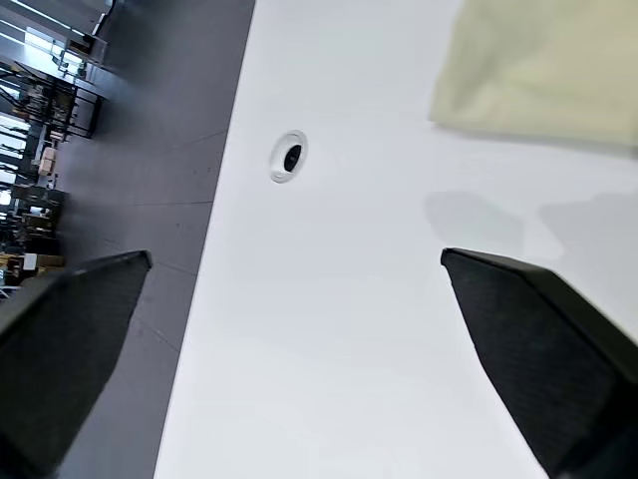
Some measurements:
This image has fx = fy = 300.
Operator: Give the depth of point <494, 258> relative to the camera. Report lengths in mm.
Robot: 79 mm.
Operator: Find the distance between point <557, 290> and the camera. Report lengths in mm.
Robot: 60 mm.
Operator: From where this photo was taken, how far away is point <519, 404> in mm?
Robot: 67 mm.
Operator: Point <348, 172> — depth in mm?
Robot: 282 mm.
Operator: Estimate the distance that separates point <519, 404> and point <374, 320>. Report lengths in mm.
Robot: 166 mm.
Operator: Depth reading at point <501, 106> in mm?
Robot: 195 mm.
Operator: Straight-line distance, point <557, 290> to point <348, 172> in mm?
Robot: 238 mm.
